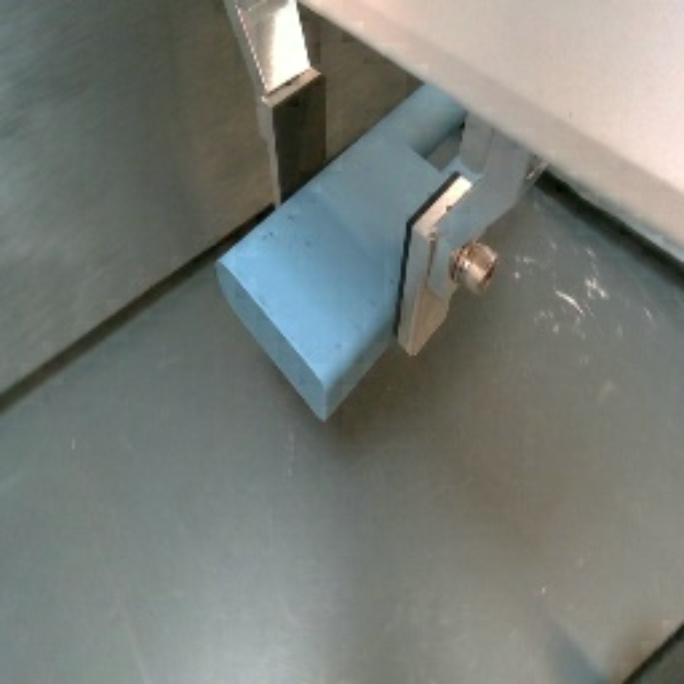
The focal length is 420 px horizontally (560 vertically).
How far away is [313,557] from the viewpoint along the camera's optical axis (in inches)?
5.92

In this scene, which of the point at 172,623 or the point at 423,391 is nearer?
the point at 172,623

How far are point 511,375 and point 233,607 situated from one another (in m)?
0.131

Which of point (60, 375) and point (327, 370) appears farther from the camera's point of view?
point (60, 375)

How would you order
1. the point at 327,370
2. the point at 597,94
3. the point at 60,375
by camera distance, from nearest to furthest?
1. the point at 597,94
2. the point at 327,370
3. the point at 60,375

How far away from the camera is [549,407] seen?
17.3 centimetres

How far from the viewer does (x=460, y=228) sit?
0.109 meters

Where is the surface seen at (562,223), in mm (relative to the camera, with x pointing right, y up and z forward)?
(121, 47, 219)

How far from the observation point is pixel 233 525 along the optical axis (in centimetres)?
15.7

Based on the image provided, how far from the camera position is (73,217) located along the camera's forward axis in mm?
185

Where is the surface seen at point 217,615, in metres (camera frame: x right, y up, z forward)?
(-0.040, -0.071, 0.143)

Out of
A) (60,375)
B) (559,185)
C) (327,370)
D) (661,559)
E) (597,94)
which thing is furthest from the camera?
(559,185)

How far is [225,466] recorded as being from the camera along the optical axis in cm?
16.8

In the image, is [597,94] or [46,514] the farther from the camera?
[46,514]

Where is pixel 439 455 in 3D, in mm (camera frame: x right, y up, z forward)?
(42, -34, 165)

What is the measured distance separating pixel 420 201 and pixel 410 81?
0.136 metres

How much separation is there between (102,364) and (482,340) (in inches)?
6.88

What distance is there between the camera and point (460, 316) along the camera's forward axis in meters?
0.196

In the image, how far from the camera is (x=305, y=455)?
168 mm

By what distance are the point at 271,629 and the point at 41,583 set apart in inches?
3.39

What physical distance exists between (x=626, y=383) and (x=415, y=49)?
0.158 metres

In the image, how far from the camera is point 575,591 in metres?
0.141

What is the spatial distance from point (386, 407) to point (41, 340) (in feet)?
0.502
